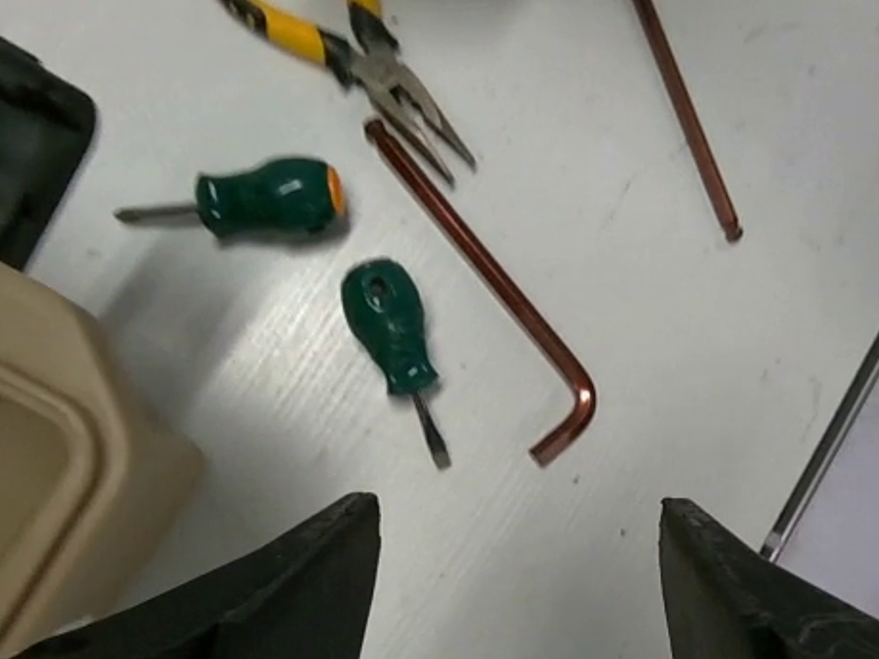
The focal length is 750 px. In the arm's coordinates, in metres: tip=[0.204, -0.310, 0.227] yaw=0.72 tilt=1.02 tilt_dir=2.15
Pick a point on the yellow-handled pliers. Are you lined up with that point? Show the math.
Yellow-handled pliers: pixel (372, 68)
Spot straight below the gripper: (436, 517)
Gap right in the image: about -0.036 m
Gap up in the image: about 0.208 m
Image right, in the arm's axes = (cos(yaw), sin(yaw)) = (cos(0.72), sin(0.72)) = (0.752, 0.659)
Image up, in the arm's axes = (-sin(yaw), cos(yaw)) = (-0.659, 0.752)
Move = gap right * image right + gap up * image up = -0.036 * (0.752, 0.659) + 0.208 * (-0.659, 0.752) = (-0.164, 0.133) m
Target = tip + move = (0.204, -0.310) + (-0.164, 0.133) = (0.040, -0.177) m
Length of the move = sqrt((-0.164)^2 + 0.133^2) = 0.211 m
Lined up (within 0.02 m)? 0.211 >= 0.02, so no
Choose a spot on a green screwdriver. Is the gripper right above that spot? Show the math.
Green screwdriver: pixel (380, 297)
Spot straight below the gripper: (436, 517)
Gap right in the image: about -0.029 m
Gap up in the image: about 0.094 m
Image right, in the arm's axes = (cos(yaw), sin(yaw)) = (cos(0.72), sin(0.72)) = (0.752, 0.659)
Image up, in the arm's axes = (-sin(yaw), cos(yaw)) = (-0.659, 0.752)
Move = gap right * image right + gap up * image up = -0.029 * (0.752, 0.659) + 0.094 * (-0.659, 0.752) = (-0.084, 0.052) m
Target = tip + move = (0.204, -0.310) + (-0.084, 0.052) = (0.120, -0.258) m
Length of the move = sqrt((-0.084)^2 + 0.052^2) = 0.099 m
Lined up (within 0.02 m)? 0.099 >= 0.02, so no
